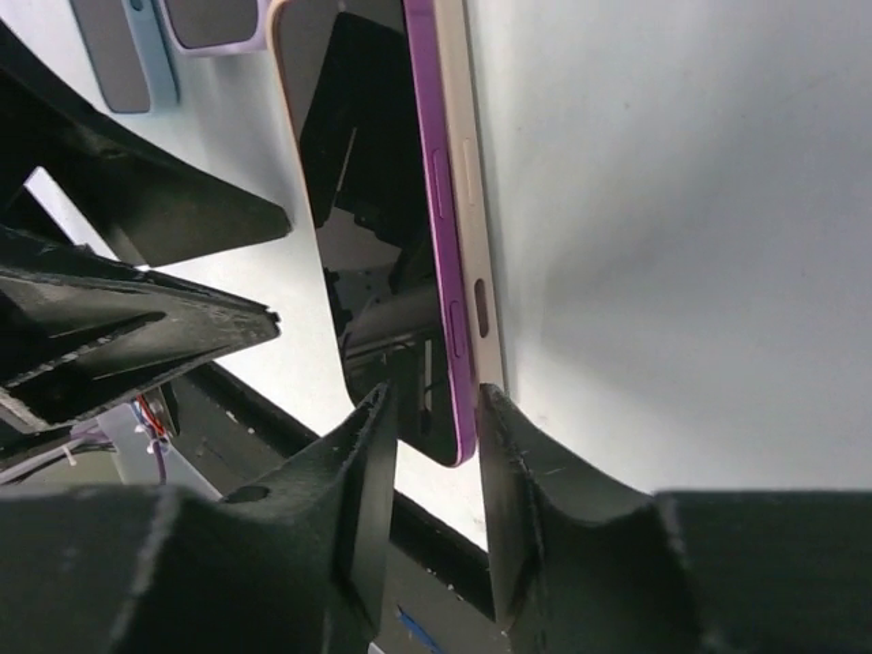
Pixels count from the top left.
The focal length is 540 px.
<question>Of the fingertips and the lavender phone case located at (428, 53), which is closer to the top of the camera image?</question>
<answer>The lavender phone case located at (428, 53).</answer>
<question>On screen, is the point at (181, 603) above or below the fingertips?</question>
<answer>Below.</answer>
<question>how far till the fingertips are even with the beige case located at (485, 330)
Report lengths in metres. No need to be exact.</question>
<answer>0.02 metres.</answer>
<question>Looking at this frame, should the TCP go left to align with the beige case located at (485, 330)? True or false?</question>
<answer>False.</answer>
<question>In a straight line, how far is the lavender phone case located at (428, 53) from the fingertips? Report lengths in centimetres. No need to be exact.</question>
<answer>9 centimetres.</answer>
